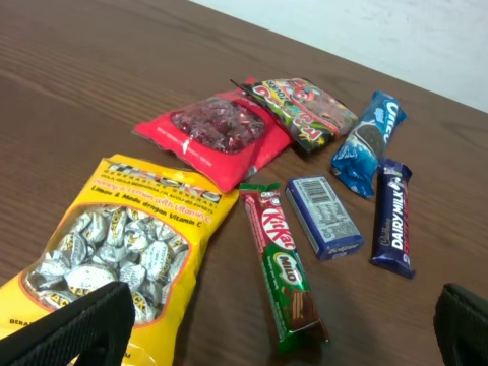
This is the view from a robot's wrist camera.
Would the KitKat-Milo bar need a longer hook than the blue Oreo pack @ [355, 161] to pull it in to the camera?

no

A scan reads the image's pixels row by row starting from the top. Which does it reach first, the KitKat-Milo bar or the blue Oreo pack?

the blue Oreo pack

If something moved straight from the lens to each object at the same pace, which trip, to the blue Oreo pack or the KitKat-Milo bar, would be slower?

the blue Oreo pack

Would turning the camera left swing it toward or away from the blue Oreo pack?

away from

